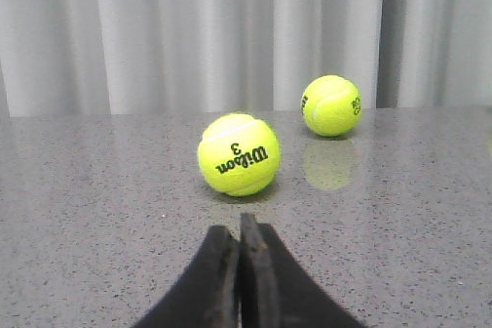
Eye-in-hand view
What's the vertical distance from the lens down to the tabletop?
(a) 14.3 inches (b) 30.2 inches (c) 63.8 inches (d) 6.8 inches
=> (d) 6.8 inches
